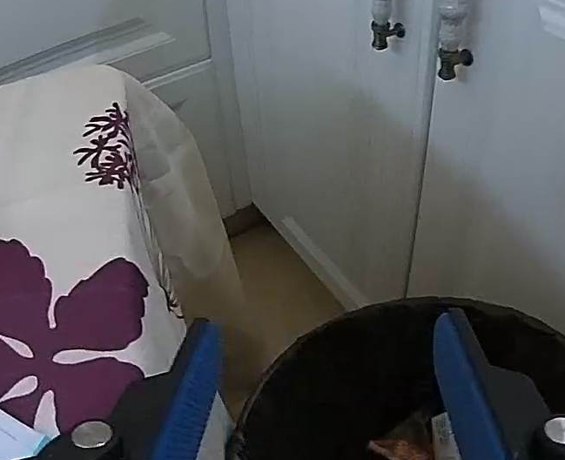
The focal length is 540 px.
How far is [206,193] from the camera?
49.7cm

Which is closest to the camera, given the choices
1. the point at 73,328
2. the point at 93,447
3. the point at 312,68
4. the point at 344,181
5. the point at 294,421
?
the point at 93,447

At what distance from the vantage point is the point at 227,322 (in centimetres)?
53.3

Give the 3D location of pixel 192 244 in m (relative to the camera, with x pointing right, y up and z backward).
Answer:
(-0.076, -0.012, -0.447)

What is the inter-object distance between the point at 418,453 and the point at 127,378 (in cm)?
33.5

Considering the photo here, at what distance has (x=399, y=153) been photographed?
1.704 ft

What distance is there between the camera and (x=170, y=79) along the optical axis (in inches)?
29.46

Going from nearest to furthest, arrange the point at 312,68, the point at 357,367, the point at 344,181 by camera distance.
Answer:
the point at 357,367 → the point at 312,68 → the point at 344,181

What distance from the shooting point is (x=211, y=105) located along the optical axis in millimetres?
819

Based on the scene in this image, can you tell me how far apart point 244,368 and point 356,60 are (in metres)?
0.36

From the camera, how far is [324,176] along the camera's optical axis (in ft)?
2.25

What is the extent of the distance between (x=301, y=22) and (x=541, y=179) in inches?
13.02

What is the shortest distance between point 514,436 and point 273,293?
83.6cm

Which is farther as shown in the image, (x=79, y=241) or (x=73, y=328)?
(x=79, y=241)

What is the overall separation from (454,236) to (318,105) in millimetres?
231

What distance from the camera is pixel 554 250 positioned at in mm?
388

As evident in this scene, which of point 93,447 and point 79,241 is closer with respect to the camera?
point 93,447

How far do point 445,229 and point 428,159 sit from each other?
73 millimetres

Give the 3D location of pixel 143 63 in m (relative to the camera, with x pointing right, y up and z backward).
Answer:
(-0.199, 0.231, -0.708)

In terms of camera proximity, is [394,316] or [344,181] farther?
[344,181]

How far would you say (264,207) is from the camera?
95.1 centimetres

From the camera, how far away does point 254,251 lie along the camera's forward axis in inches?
38.61

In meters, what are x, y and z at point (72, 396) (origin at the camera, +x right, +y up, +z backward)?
(-0.069, -0.055, -0.160)
